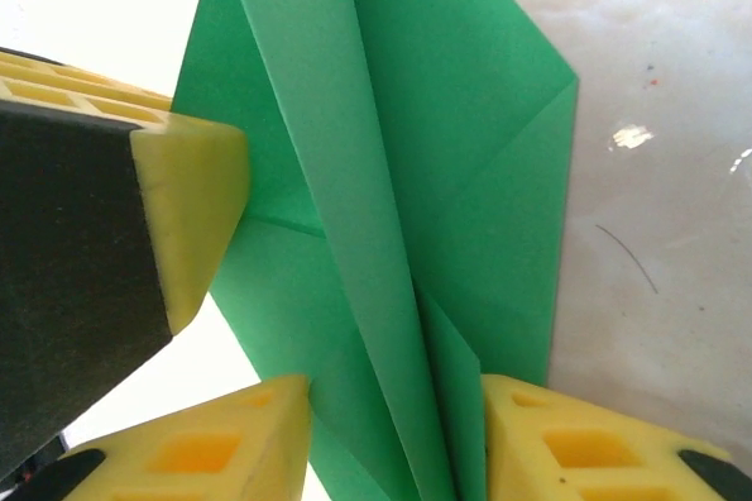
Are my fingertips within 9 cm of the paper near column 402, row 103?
Yes.
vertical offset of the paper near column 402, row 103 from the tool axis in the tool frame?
4.7 cm up.
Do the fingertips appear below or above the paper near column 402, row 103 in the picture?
Below.
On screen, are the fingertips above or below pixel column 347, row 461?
Above.
